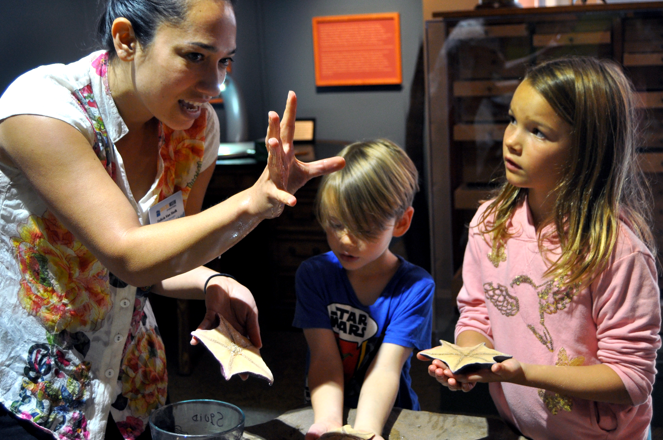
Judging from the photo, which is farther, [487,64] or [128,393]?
[487,64]

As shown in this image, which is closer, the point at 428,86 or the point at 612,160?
the point at 612,160

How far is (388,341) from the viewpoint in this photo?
1.46 metres

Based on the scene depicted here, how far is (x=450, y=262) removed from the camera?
2535mm

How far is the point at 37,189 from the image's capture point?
3.47 ft

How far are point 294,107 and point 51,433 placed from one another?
75cm

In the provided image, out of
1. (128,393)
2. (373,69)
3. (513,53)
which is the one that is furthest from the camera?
(373,69)

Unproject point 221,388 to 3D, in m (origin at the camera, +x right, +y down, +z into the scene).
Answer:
(-0.47, 0.72, 2.97)

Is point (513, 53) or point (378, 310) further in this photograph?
point (513, 53)

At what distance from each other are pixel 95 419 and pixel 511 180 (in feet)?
2.98

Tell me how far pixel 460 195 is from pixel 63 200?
5.41 feet

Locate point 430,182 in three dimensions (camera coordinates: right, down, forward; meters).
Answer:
(0.35, -0.13, 2.47)

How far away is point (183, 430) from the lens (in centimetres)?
133

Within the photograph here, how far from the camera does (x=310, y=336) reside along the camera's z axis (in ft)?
4.99

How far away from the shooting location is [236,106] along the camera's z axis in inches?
144

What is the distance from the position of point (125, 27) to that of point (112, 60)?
10 centimetres

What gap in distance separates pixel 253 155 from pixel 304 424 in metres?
2.11

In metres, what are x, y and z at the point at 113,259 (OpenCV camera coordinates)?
(-0.32, 0.06, 1.01)

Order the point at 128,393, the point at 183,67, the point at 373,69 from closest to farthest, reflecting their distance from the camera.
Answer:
the point at 183,67
the point at 128,393
the point at 373,69

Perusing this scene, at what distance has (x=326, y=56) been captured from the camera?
150 inches

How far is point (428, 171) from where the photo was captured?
2.73m

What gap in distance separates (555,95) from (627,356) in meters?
0.49

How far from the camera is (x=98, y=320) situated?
4.18 ft
